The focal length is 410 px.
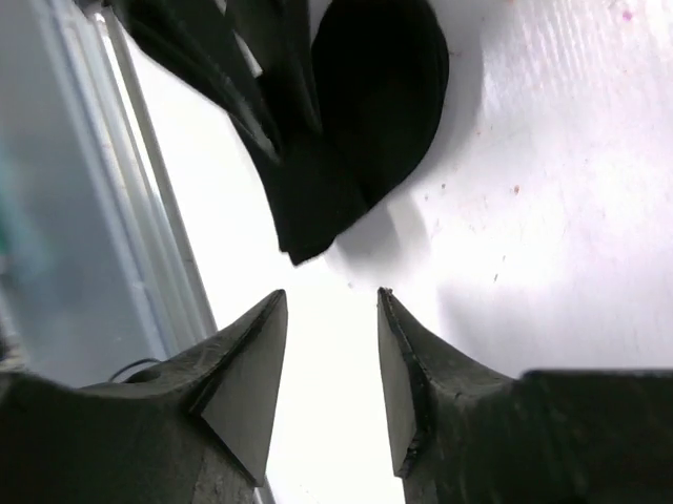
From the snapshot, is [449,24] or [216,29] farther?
[449,24]

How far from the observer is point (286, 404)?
29.3 centimetres

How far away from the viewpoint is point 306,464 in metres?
0.296

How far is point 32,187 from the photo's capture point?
1.493 feet

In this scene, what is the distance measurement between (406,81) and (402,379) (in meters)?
0.141

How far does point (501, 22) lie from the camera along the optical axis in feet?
0.522

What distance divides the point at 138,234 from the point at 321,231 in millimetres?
234

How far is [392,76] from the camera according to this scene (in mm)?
185

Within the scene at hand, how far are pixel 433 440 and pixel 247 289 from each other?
0.795 feet

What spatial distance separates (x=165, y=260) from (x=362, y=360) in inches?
7.43

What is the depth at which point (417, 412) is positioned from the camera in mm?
69

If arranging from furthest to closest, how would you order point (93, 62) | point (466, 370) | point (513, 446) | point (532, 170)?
1. point (93, 62)
2. point (532, 170)
3. point (466, 370)
4. point (513, 446)

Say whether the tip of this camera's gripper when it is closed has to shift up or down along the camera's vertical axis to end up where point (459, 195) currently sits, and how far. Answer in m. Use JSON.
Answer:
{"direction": "up", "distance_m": 0.043}

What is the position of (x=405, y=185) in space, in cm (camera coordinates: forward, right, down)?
(19.9, 2.9, -3.1)

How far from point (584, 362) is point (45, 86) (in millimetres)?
478

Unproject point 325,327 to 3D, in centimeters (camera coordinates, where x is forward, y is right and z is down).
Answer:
(25.2, -1.2, 4.7)

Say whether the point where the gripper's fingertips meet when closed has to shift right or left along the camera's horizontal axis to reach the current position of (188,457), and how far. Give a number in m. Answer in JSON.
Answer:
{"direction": "left", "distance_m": 0.018}

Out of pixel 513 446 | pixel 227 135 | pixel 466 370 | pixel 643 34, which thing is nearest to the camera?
pixel 513 446

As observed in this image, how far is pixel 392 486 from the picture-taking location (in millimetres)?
252

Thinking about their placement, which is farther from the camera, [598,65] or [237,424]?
[598,65]

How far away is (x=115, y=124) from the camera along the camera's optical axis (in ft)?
1.076

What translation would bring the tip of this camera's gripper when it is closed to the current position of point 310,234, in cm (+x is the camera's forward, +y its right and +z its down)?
(3.2, -1.0, -2.5)

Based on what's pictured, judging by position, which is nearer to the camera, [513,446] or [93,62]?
[513,446]

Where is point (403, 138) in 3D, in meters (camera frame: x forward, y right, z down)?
(0.190, 0.027, -0.052)

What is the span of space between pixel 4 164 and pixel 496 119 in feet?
1.859

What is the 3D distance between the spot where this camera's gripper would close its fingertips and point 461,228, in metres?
0.075

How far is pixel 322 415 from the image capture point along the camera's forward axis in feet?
0.896
